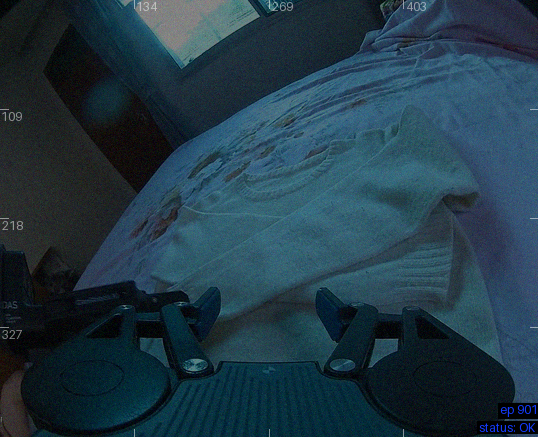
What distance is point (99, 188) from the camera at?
90.3 inches
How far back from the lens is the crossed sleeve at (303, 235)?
9.5 inches
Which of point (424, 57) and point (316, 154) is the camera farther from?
point (424, 57)
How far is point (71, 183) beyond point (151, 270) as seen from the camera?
62.5 inches
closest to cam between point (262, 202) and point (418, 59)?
point (262, 202)
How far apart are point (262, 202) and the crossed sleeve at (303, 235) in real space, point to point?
4.5 inches
